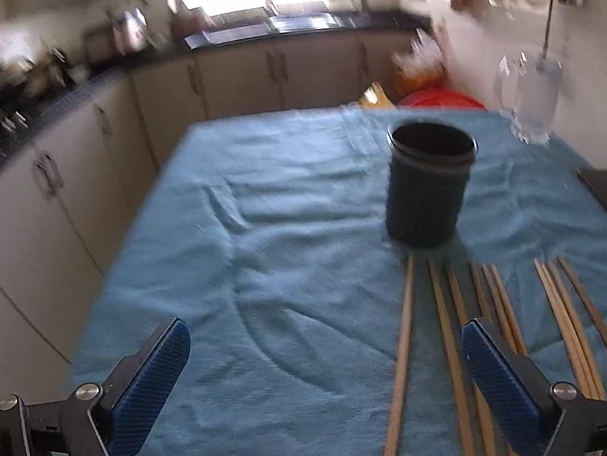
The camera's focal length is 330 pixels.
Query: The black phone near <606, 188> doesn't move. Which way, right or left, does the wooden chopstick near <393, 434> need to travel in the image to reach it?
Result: Right
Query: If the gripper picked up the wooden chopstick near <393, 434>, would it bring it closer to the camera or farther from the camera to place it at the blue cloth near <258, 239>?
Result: Farther
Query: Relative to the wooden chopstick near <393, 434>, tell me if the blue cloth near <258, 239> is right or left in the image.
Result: Left
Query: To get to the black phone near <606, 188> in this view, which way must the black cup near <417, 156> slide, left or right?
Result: Right
